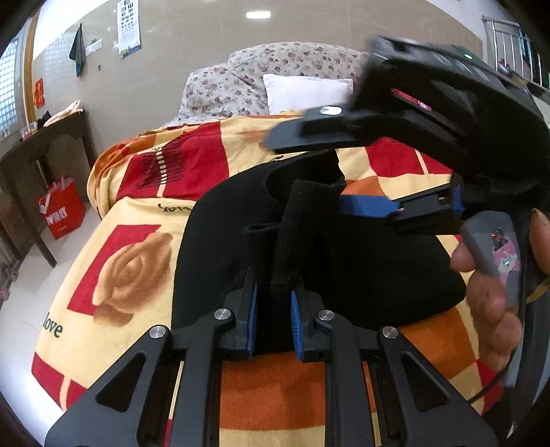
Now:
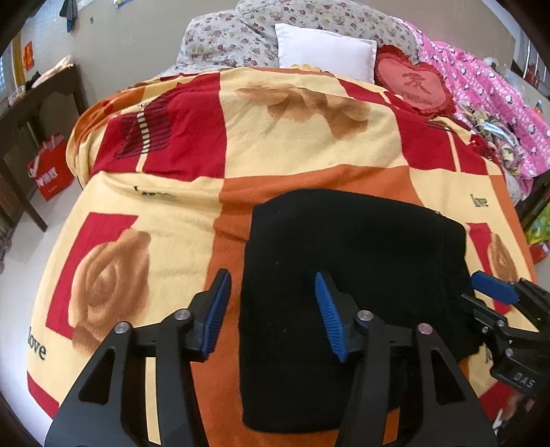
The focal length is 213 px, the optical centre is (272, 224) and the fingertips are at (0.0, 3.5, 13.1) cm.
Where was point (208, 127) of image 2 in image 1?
[214, 162]
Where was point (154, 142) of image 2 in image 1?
[171, 175]
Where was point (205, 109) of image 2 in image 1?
[211, 148]
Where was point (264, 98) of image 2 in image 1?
[257, 137]
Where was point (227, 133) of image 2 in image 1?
[229, 166]
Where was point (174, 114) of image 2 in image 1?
[187, 153]
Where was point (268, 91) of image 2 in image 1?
[259, 132]
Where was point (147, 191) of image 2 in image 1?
[169, 206]
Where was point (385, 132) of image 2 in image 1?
[353, 153]
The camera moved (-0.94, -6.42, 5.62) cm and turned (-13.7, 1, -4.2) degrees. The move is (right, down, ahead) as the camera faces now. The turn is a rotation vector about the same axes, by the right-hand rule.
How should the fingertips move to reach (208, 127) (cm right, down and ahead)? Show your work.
Match in image 1: (214, 162)
Lens distortion: too large to triangulate
Depth by eye: about 25.2 cm
Right of the camera: about -8.5 cm
Down from the camera: about -12.9 cm
Offset = (right, down, depth) - fingertips = (-8.5, -12.9, 25.2) - (0.0, 3.5, 13.1) = (-8.5, -16.4, 12.1) cm
Between the fingers? no
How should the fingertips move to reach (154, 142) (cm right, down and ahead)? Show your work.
Match in image 1: (171, 175)
Lens distortion: too large to triangulate
Depth by eye: about 25.7 cm
Right of the camera: about -17.0 cm
Down from the camera: about -11.9 cm
Offset = (right, down, depth) - fingertips = (-17.0, -11.9, 25.7) - (0.0, 3.5, 13.1) = (-17.0, -15.4, 12.6) cm
Between the fingers? no
